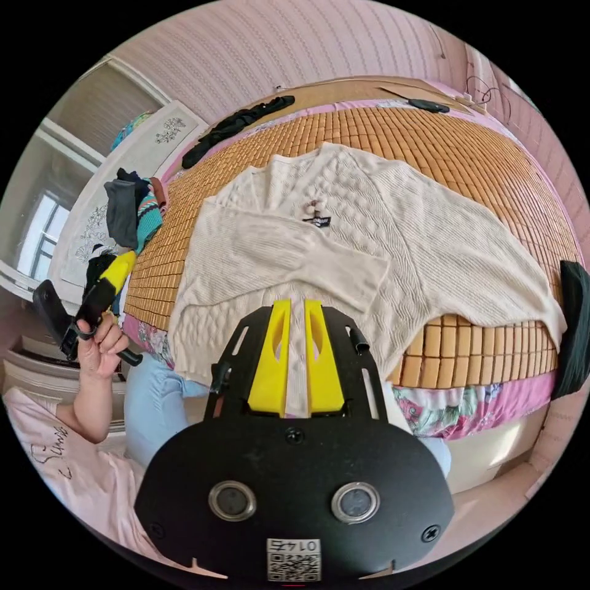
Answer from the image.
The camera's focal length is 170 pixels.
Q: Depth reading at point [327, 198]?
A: That's 28.2 cm.
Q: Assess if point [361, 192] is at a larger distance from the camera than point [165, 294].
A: No.
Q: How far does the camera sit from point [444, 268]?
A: The depth is 18.0 cm.
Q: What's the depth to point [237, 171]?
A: Approximately 44.5 cm.
